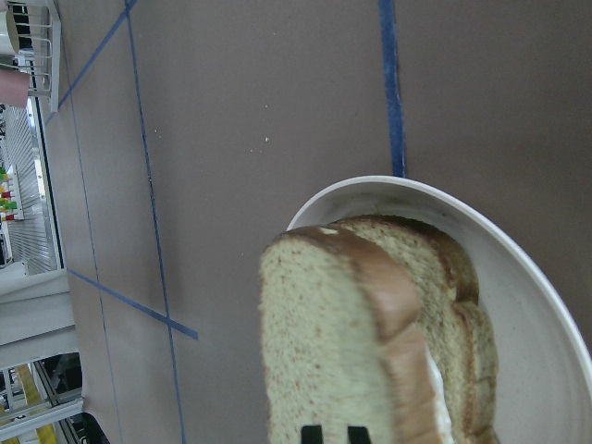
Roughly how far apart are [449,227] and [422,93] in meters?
0.068

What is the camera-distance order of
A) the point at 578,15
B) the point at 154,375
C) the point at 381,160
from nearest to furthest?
the point at 578,15 → the point at 381,160 → the point at 154,375

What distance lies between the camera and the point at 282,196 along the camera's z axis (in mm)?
319

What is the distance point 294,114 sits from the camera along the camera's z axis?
29.5 centimetres

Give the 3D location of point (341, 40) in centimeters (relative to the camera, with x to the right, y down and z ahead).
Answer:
(2.6, -10.6, 25.1)

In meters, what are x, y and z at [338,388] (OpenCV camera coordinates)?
(0.017, 0.071, 0.182)

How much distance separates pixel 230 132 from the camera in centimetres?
36.9

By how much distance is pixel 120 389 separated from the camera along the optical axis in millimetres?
852

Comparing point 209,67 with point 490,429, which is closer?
point 490,429

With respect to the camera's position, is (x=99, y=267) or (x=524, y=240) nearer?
(x=524, y=240)

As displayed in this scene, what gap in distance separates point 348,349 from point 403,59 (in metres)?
0.145

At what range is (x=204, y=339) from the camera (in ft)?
1.554

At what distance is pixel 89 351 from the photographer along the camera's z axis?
1077 mm

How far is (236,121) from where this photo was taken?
1.179 ft

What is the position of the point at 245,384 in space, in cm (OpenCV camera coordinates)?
(-4.9, 15.7, 40.9)

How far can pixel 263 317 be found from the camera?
0.227 m

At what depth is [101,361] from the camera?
0.972 metres

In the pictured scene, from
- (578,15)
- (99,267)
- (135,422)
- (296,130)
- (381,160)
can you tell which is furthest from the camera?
(99,267)

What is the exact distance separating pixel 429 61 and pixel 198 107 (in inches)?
10.28

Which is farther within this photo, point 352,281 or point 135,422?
point 135,422

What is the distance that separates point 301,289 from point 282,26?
0.629ft

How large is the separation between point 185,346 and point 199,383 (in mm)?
48

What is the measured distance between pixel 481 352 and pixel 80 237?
96.8cm
